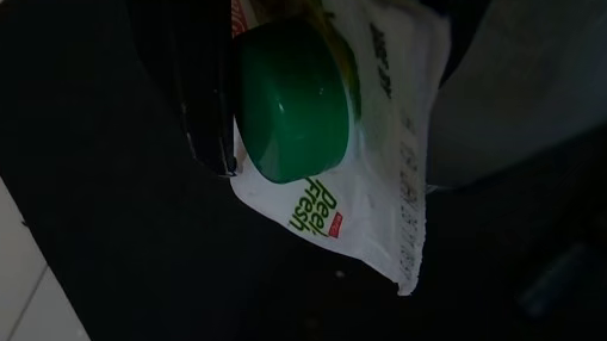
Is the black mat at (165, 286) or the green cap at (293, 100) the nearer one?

The green cap

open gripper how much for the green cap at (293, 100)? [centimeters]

2.0 centimeters

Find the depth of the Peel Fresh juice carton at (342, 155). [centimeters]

8.3 centimeters

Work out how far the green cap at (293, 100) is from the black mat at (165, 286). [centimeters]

62.8 centimeters

